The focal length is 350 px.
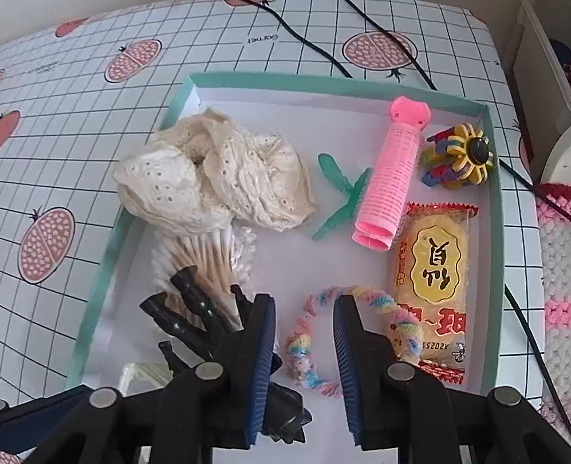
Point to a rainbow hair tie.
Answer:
(300,353)

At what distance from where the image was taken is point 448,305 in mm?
167

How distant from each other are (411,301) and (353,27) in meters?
0.274

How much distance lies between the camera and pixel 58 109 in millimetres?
312

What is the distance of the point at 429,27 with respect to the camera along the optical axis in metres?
0.296

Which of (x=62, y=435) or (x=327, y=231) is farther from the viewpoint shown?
(x=327, y=231)

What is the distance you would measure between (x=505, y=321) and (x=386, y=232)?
10.4cm

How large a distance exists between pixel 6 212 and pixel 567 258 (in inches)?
19.22

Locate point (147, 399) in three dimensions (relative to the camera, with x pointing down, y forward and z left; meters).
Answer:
(0.041, 0.075, 0.034)

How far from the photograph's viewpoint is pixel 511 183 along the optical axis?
220 millimetres

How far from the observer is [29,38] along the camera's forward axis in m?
0.412

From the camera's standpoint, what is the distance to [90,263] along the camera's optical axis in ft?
0.767

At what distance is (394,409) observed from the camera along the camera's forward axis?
0.070 m

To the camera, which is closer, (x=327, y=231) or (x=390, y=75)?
(x=327, y=231)

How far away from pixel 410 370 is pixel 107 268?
0.190 meters

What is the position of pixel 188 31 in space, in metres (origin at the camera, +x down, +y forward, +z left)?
(-0.217, 0.331, 0.109)

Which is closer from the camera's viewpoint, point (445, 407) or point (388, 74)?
point (445, 407)

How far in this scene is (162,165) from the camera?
161 mm
